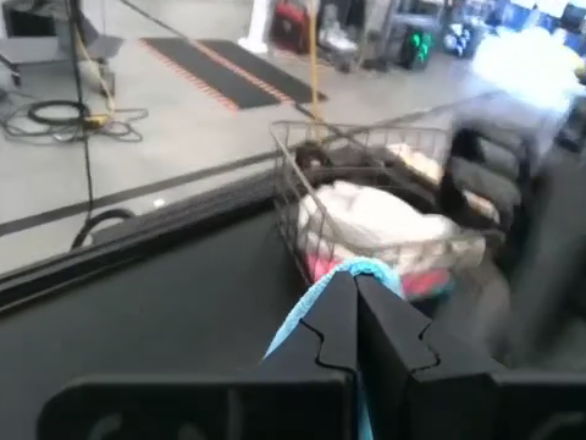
[INFO] camera range to the spot at pixel (0,32): 266.5 cm.
[INFO] the spot at pixel (454,303) observed depth: 45.8 cm.
[INFO] Euclidean distance the spot at pixel (370,215) to the spot at pixel (454,303): 14.7 cm.
[INFO] camera range to the spot at pixel (56,342): 33.2 cm.
[INFO] the spot at pixel (56,342) / the spot at pixel (205,88) distance: 285.9 cm.
[INFO] the spot at pixel (397,23) to the spot at pixel (442,370) straight line: 479.1 cm.
